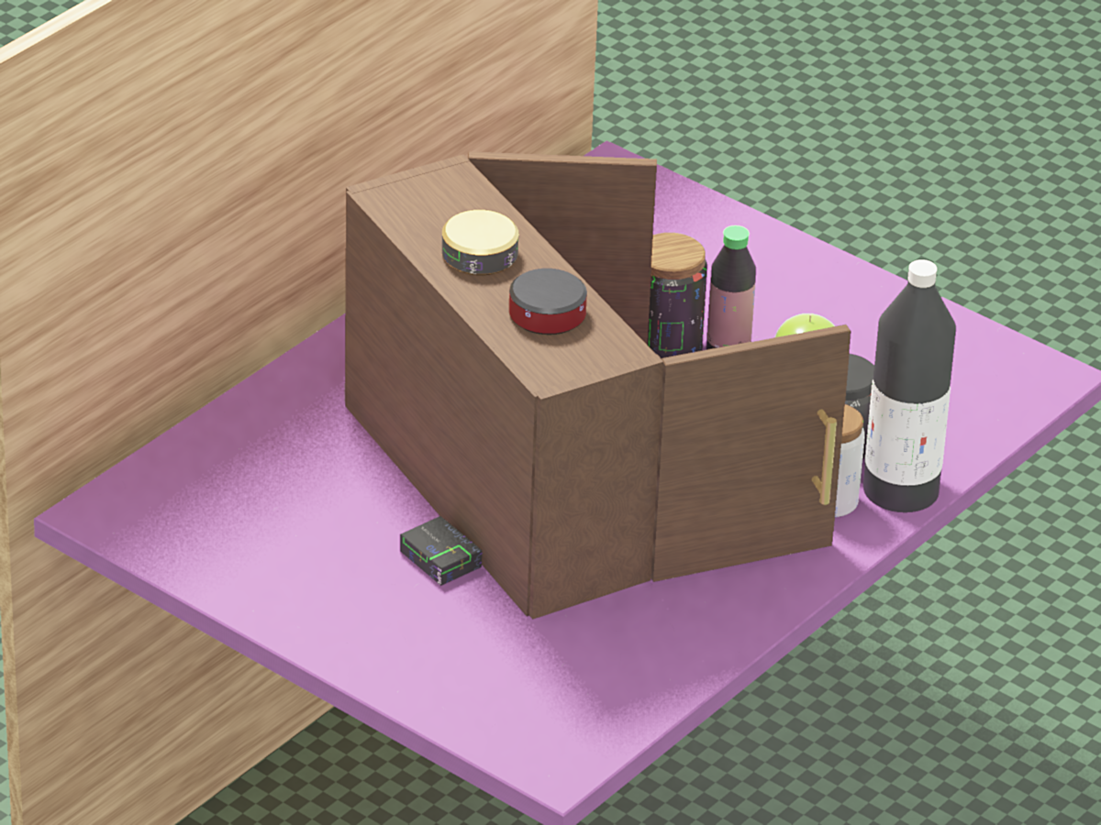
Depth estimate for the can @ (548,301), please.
Close to 4.96 m.
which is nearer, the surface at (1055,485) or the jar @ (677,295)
The jar @ (677,295) is the nearer one.
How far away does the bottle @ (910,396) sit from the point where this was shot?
About 5.14 m from the camera.
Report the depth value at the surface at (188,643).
5.60 m.
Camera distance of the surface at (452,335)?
It's roughly 5.03 m from the lens.
